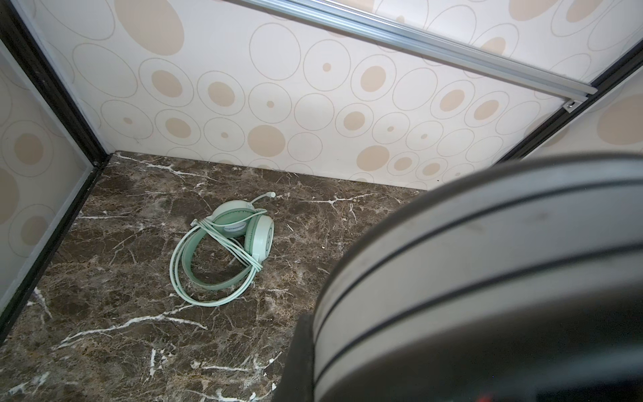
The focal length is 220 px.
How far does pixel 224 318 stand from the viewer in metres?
0.466

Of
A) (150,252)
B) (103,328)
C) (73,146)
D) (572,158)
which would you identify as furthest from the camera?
(73,146)

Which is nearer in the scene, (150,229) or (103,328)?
(103,328)

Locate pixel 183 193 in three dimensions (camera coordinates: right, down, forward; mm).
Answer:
(-355, -19, 591)

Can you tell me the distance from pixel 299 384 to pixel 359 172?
28.93 inches

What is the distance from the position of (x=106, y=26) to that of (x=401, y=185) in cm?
84.6

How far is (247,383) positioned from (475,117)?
2.633ft

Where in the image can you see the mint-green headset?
(223,250)

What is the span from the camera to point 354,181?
2.557ft

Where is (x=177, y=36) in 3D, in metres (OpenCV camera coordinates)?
(-0.269, -0.292, 0.428)

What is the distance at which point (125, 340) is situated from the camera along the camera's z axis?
40.8cm

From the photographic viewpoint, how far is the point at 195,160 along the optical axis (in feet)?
2.150

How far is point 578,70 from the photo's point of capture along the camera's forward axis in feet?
1.732

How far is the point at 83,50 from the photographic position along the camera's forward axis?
1.420 feet

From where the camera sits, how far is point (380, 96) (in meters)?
0.556

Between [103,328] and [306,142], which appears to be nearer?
[103,328]

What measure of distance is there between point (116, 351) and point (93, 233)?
24.1 centimetres

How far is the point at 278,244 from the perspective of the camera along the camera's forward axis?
1.914 ft

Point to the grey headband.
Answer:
[487, 260]
